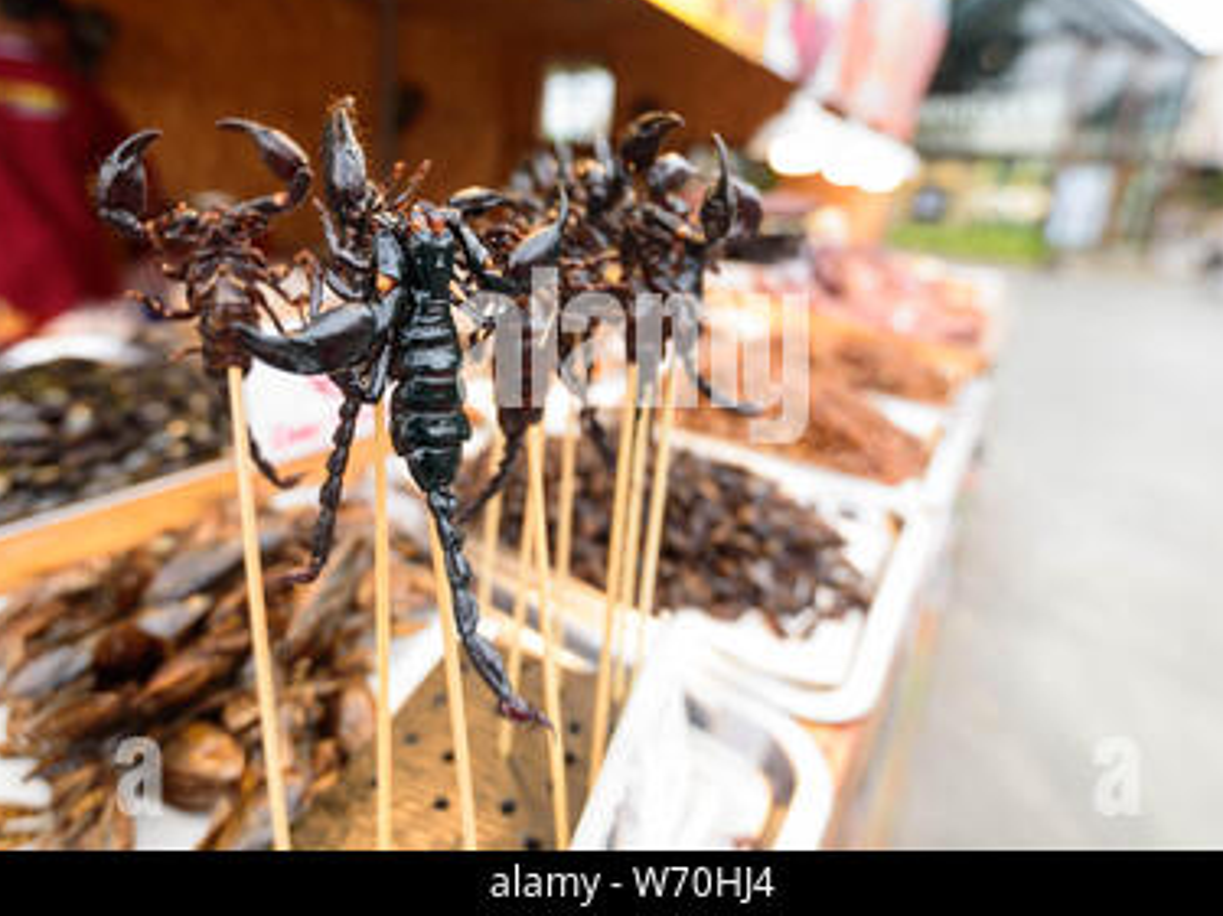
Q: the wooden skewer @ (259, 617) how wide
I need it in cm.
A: 0.5 cm
